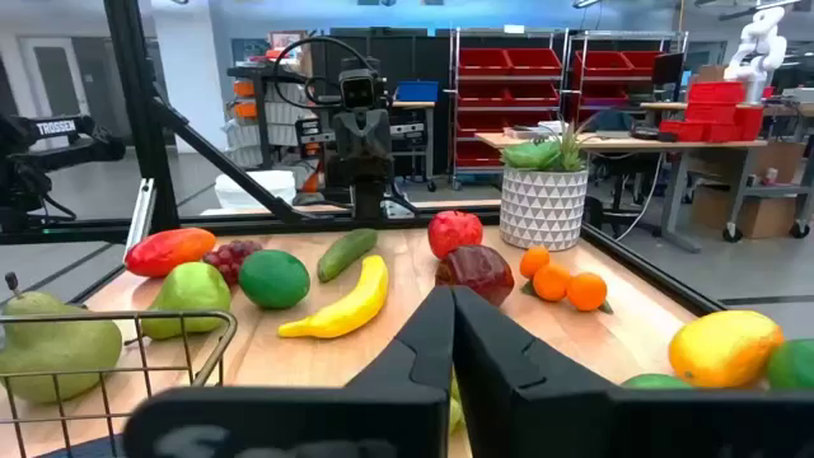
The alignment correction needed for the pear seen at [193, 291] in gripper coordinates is 22.7 cm left and 14.6 cm down.
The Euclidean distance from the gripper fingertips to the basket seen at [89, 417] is 32.2 cm.
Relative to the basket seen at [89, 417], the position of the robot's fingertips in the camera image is higher.
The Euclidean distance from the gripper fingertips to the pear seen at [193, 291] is 38.0 cm.
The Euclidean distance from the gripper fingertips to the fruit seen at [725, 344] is 34.4 cm.
